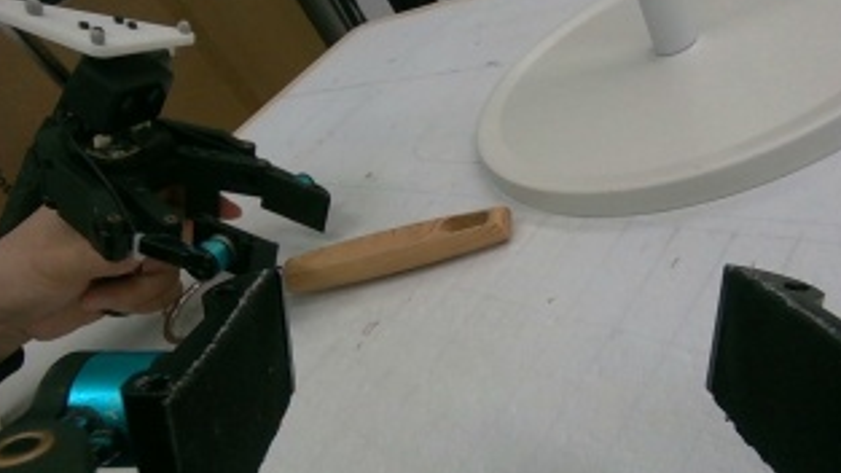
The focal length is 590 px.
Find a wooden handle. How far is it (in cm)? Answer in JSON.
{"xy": [409, 245], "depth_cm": 25.7}
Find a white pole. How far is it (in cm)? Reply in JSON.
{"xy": [667, 6], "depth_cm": 25.4}
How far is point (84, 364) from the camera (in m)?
0.073
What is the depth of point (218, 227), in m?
0.269
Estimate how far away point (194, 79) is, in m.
1.801
